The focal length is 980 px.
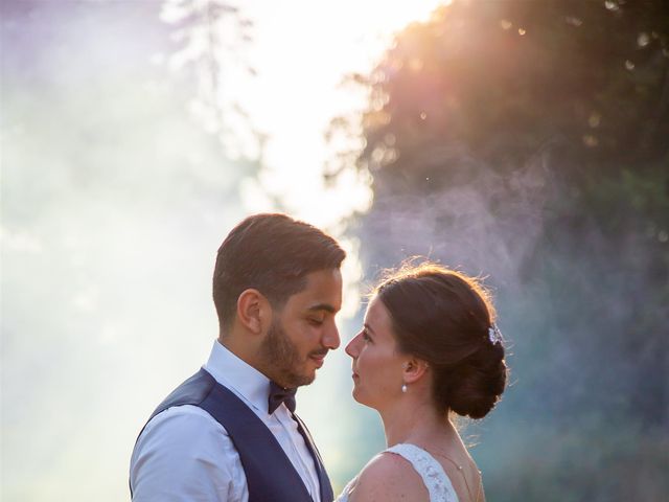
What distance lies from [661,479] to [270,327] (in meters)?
6.75

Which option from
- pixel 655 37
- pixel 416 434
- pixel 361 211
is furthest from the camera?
pixel 361 211

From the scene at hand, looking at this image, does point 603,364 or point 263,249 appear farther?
point 603,364

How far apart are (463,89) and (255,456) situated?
19.9 feet

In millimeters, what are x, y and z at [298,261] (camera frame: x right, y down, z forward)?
(-118, 36, 3213)

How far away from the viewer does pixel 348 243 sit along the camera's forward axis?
11.6 m

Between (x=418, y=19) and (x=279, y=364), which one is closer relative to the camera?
(x=279, y=364)

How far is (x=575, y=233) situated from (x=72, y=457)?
13.6 metres

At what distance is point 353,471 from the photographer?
13.8 metres

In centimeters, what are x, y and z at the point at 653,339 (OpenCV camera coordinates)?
(281, 78, 866)

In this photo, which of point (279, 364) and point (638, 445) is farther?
point (638, 445)

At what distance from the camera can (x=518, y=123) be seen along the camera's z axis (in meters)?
8.45

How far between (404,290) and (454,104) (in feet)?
18.7

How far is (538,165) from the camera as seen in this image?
8.60 metres

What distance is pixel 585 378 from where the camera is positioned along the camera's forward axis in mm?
9297

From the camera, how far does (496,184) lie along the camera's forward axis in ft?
29.7

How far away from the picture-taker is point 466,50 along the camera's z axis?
27.8ft

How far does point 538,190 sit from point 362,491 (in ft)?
20.6

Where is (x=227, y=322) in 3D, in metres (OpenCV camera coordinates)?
(-0.35, 0.23, 3.22)

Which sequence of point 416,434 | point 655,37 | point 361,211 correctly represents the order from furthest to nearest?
point 361,211 > point 655,37 > point 416,434

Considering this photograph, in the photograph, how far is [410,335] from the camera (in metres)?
3.13

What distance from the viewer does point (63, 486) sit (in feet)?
55.2

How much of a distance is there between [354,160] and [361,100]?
720mm
